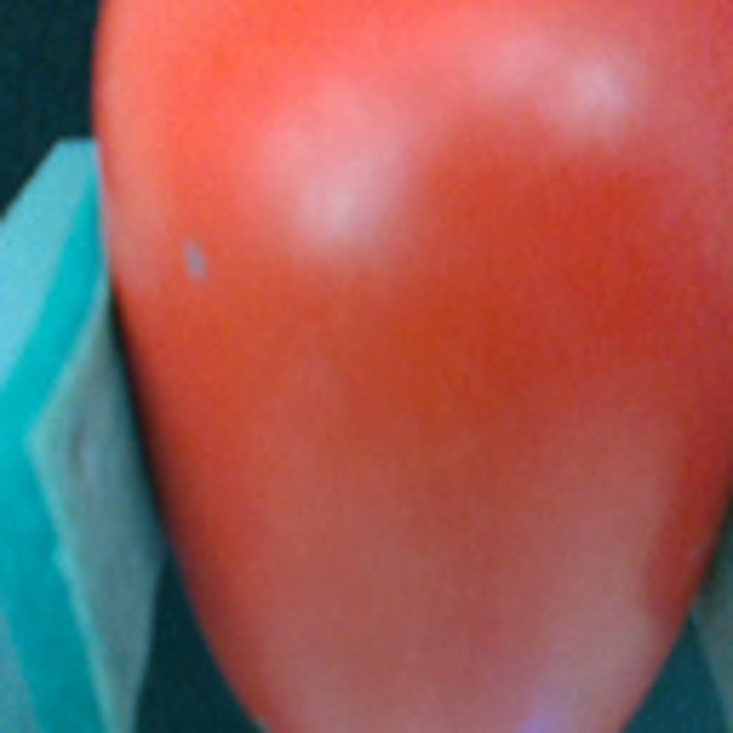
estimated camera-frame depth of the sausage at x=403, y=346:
4.7 centimeters
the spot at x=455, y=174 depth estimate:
4.3 centimeters
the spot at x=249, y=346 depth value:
5.0 centimeters
